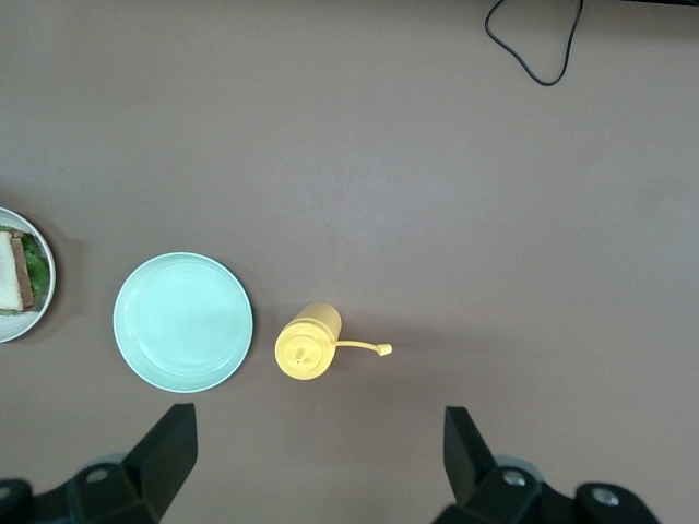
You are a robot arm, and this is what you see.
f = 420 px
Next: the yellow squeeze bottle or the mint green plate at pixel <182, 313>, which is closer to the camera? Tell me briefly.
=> Pretty sure it's the yellow squeeze bottle.
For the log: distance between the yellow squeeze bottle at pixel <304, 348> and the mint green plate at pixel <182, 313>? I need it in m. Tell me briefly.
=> The distance is about 0.258 metres.
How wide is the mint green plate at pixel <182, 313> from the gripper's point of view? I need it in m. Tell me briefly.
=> Something like 0.195 metres.
